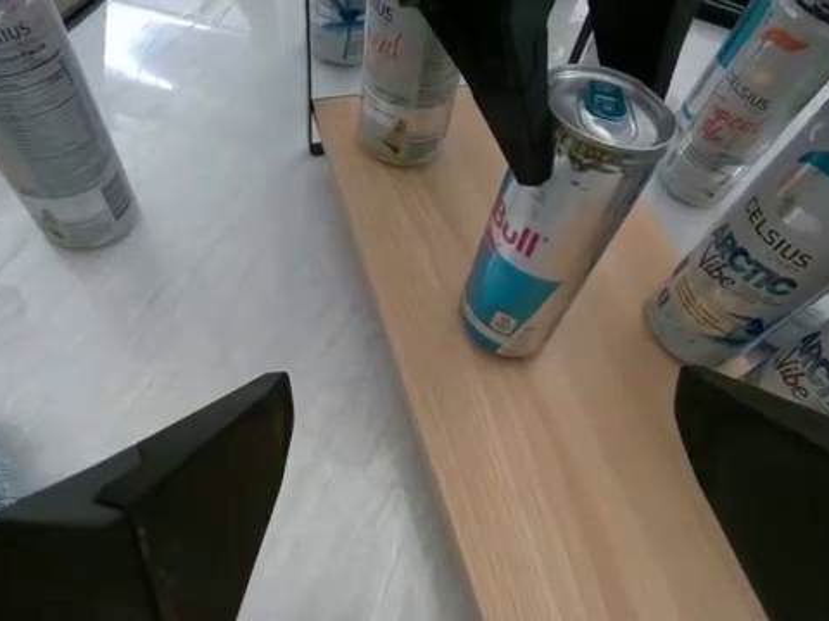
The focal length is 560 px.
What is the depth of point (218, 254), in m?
0.354
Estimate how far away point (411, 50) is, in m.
0.278
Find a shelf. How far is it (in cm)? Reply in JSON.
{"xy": [570, 466], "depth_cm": 27.2}
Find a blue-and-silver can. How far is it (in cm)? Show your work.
Location: (544, 216)
Opposite edges: (499, 188), (613, 237)
Apparent span = sqrt((613 - 499)**2 + (237 - 188)**2) = 124 px
True span ~ 4.7 cm
Distance = focal length * true span / apparent span = 560 * 4.7 / 124 = 21.2 cm
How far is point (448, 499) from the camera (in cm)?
25.8
